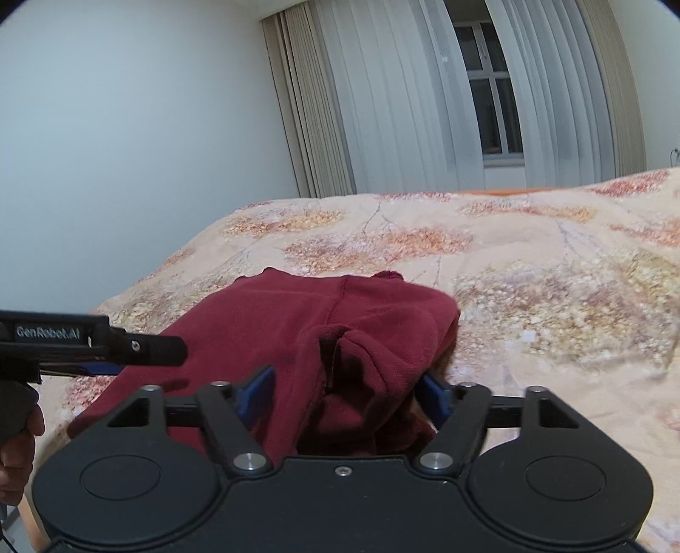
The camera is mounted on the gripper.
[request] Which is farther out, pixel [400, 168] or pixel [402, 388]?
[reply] pixel [400, 168]
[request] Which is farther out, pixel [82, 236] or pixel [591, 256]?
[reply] pixel [82, 236]
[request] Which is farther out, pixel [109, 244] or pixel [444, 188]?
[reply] pixel [444, 188]
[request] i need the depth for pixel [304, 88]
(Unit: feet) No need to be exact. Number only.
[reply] 8
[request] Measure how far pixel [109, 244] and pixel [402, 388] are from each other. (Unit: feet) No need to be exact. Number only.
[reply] 5
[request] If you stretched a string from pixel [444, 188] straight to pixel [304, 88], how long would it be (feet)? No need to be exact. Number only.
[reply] 5
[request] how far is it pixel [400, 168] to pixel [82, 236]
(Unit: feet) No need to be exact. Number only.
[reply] 8
